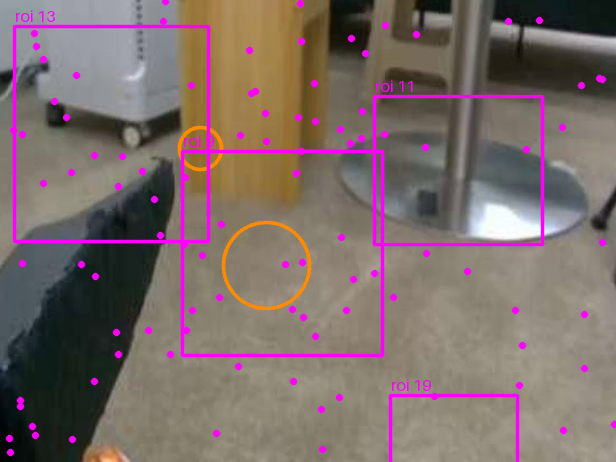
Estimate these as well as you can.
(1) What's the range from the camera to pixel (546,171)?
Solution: Around 133.9 centimetres.
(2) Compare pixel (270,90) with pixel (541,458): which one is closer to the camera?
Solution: Pixel (541,458).
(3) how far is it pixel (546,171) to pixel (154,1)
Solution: Around 103.4 centimetres.
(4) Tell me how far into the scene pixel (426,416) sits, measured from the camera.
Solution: Around 66.7 centimetres.
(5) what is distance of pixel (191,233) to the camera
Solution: Around 99.2 centimetres.
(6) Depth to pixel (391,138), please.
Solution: Around 146.1 centimetres.
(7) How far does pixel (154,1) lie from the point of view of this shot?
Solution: Around 133.6 centimetres.
